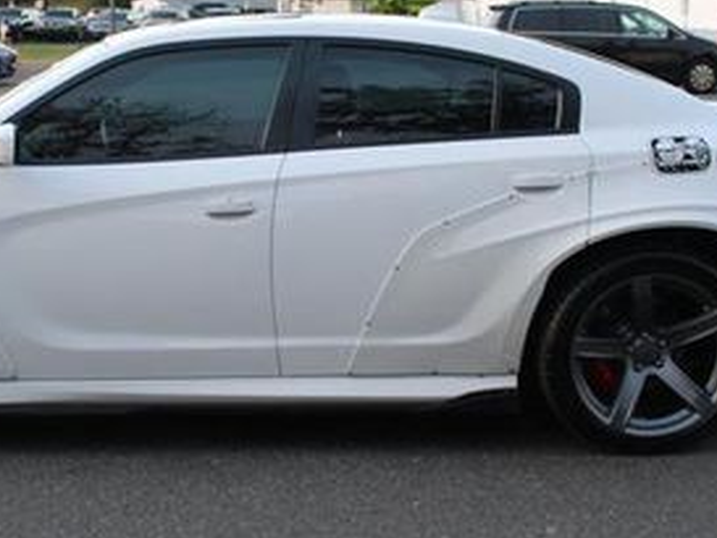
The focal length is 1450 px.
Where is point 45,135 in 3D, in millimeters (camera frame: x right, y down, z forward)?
(-1126, -483, 5166)

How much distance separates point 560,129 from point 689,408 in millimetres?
1099

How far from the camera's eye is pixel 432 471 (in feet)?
16.8

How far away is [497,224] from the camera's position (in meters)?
5.17

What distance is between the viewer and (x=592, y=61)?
18.1 feet

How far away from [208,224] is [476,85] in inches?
43.9

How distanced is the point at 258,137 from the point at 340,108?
0.32 metres

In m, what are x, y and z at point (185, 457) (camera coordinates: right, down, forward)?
(-0.62, 0.68, 5.19)

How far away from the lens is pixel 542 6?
85.2 ft

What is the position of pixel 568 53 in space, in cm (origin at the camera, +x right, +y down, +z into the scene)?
(79, -81, 552)

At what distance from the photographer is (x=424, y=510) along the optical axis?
4.71 m

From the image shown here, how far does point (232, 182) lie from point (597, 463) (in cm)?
163

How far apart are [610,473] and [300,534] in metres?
1.23

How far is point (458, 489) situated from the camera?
16.2 ft

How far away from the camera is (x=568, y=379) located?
5.23 metres

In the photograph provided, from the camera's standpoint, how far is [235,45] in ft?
17.4

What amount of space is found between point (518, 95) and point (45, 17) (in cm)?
6569

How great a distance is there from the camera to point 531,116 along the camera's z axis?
210 inches
